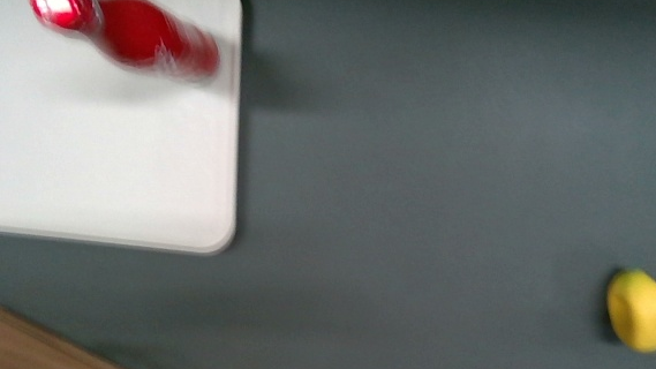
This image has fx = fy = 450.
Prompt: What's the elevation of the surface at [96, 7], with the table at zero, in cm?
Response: 14.6 centimetres

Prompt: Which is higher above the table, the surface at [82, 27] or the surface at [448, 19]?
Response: The surface at [82, 27]

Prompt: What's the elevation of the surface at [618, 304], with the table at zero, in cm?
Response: 3.5 centimetres

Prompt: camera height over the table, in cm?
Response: 44.3 centimetres

